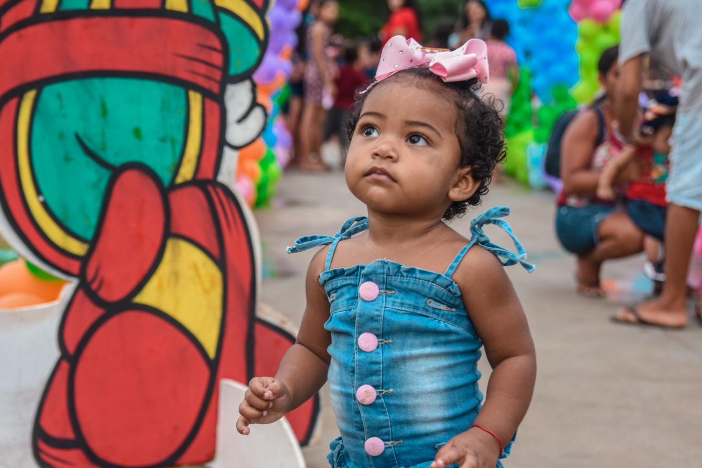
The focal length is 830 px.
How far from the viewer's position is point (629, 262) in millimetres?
5700

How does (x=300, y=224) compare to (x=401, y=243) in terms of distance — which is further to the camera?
(x=300, y=224)

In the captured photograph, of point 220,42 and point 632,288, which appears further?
point 632,288

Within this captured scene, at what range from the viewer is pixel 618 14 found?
25.5 feet

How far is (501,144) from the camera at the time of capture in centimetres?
169

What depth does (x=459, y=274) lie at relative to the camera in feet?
5.11

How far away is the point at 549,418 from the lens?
3.00 meters

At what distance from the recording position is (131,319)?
2.49m

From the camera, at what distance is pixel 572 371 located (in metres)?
3.48

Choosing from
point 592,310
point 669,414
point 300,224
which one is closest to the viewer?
point 669,414

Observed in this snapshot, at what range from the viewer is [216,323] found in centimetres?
257

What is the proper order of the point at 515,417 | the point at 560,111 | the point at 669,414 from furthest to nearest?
1. the point at 560,111
2. the point at 669,414
3. the point at 515,417

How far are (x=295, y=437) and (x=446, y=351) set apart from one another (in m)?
1.07

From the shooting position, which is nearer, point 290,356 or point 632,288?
point 290,356

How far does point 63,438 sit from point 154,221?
69 centimetres

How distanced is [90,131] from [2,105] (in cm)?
25

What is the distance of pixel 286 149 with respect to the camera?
30.1ft

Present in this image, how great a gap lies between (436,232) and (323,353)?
37cm

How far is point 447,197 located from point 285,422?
1.08 m

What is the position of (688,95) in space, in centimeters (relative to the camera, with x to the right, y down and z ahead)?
(156, -64, 384)

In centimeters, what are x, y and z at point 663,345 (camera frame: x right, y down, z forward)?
(144, 51, 381)

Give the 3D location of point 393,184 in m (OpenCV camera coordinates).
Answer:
(0.08, -0.09, 1.54)

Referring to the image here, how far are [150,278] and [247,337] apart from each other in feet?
1.15
